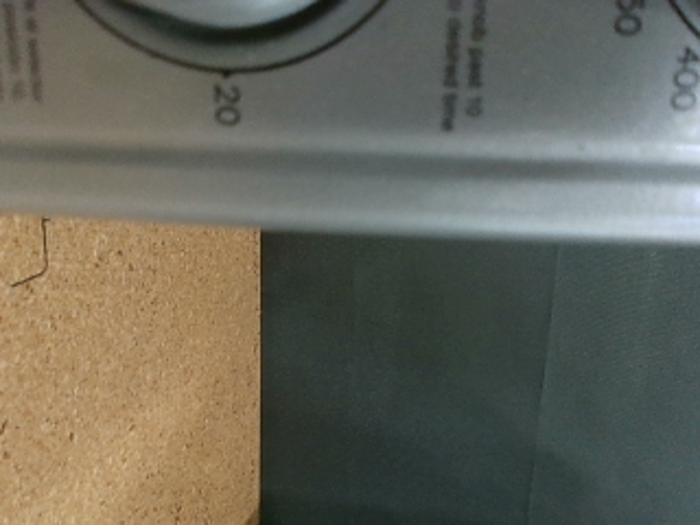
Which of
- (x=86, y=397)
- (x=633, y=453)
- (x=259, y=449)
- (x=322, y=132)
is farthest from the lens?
(x=259, y=449)

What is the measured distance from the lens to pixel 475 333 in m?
0.437

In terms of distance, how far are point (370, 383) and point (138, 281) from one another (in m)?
0.213

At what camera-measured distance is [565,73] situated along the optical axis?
0.224ft

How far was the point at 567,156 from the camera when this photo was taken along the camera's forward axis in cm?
7.0

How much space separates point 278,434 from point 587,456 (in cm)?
21.3

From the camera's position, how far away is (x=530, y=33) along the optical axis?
0.068m

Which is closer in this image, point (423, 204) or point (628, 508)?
point (423, 204)

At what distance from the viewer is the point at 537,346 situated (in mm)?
431

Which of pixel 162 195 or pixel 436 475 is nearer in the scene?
pixel 162 195

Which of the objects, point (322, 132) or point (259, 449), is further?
point (259, 449)

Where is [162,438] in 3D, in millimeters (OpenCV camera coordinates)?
(-96, 87, 329)

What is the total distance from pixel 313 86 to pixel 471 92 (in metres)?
0.016

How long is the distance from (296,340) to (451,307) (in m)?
0.111

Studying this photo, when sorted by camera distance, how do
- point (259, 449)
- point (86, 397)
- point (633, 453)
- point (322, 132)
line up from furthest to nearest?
1. point (259, 449)
2. point (633, 453)
3. point (86, 397)
4. point (322, 132)

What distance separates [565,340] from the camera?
0.426m

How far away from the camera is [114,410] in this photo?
282 mm

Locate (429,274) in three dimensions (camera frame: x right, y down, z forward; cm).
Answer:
(4.5, 1.0, 43.5)

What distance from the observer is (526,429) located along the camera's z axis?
17.65 inches

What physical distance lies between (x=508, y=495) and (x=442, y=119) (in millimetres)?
444

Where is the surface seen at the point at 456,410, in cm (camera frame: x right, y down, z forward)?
(6.5, 10.2, 45.5)

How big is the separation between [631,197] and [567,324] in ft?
1.210

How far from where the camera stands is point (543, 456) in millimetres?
452
